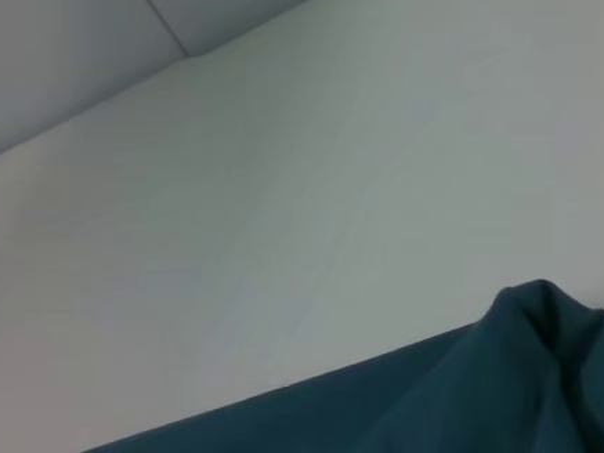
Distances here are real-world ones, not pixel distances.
Q: Now find how far point (502, 337) is from point (187, 334).
A: 27.2 centimeters
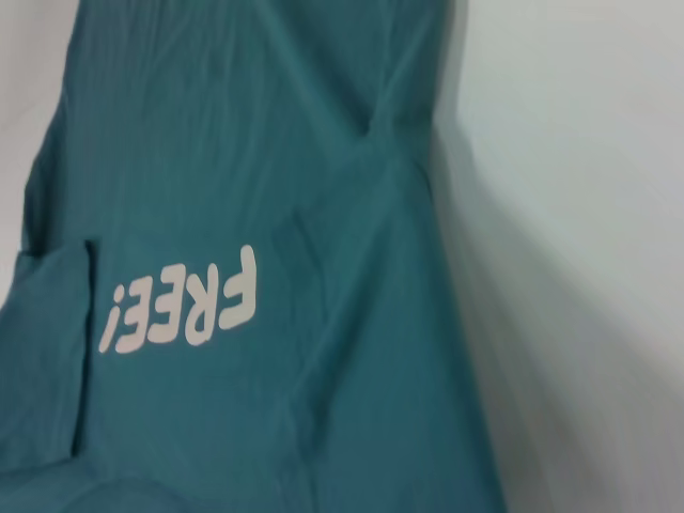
Q: Now find how far point (638, 376) is from point (219, 219).
A: 28.7 centimeters
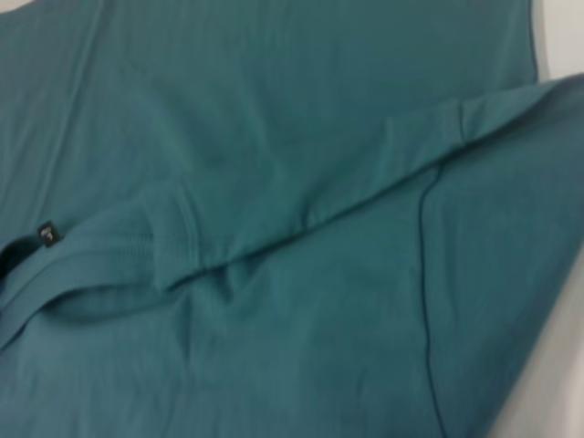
Q: Now find how far point (247, 344) is from point (78, 163).
A: 22.2 centimeters
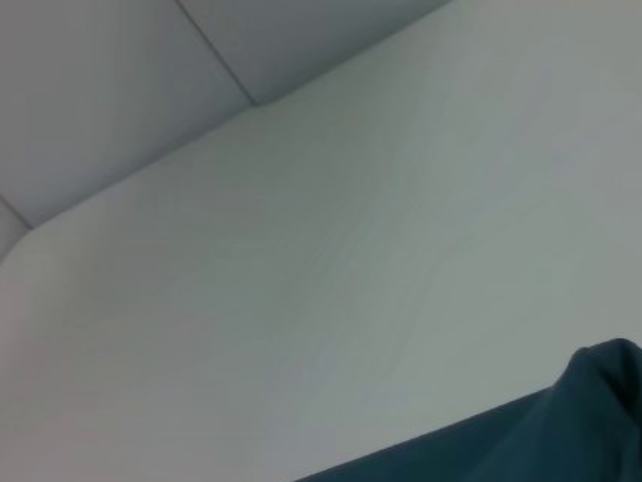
Q: Now find how far point (30, 434) is from point (641, 273).
A: 49.8 centimeters
